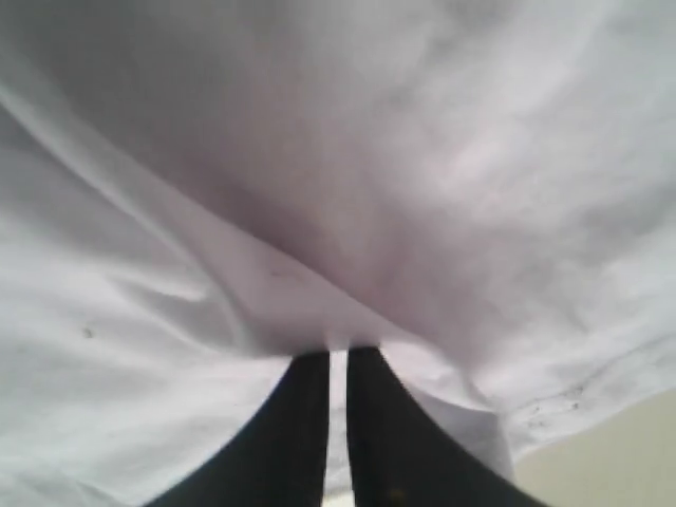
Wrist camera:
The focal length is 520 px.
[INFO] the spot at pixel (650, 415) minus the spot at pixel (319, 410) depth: 101 mm
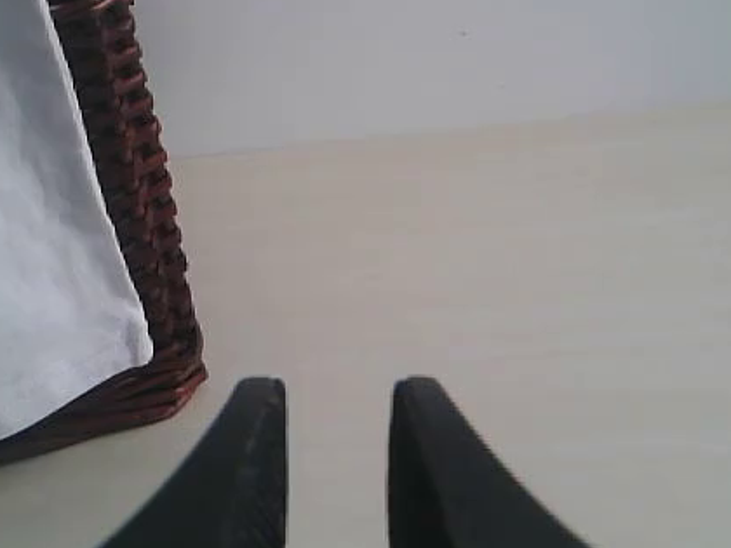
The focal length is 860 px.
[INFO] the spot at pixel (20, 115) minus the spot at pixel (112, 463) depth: -86 mm
